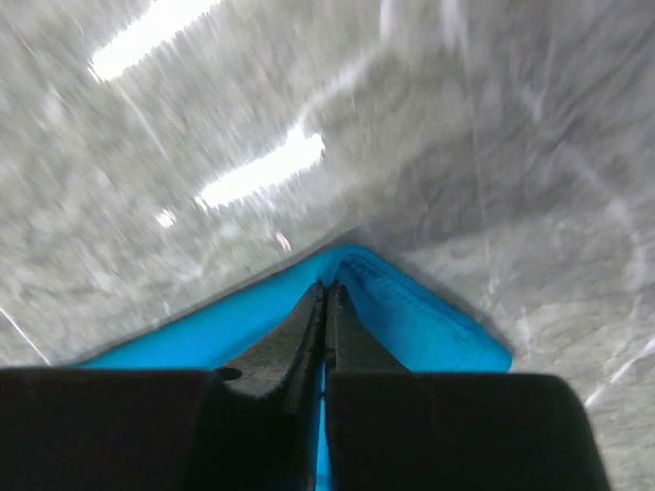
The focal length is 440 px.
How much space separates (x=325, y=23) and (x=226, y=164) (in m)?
0.054

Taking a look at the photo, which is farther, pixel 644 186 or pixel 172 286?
pixel 172 286

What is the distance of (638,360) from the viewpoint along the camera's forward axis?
0.543 ft

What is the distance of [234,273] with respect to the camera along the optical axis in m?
0.172

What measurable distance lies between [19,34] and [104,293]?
0.353ft

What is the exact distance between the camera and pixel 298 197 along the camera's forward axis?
0.144m

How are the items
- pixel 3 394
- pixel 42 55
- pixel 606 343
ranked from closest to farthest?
pixel 3 394 → pixel 42 55 → pixel 606 343

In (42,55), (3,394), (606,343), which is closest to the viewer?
(3,394)

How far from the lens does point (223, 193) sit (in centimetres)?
14.9

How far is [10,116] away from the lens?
0.143m

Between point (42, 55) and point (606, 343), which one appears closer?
point (42, 55)

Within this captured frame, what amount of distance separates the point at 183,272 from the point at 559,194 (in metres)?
0.139

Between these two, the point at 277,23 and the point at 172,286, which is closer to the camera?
the point at 277,23

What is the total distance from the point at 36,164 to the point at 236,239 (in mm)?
74

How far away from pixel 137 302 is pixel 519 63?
17.4 cm

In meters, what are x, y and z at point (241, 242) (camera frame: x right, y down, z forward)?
(-0.032, -0.001, 0.161)

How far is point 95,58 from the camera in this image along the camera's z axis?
0.411 feet

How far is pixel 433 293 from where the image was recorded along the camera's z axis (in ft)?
0.529

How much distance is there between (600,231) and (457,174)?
50 mm

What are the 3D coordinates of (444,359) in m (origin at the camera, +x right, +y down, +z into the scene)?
(0.048, 0.046, 0.175)

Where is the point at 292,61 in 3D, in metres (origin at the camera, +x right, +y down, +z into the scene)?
(-0.009, -0.049, 0.116)

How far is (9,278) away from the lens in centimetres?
20.0

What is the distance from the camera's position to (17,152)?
0.152 meters
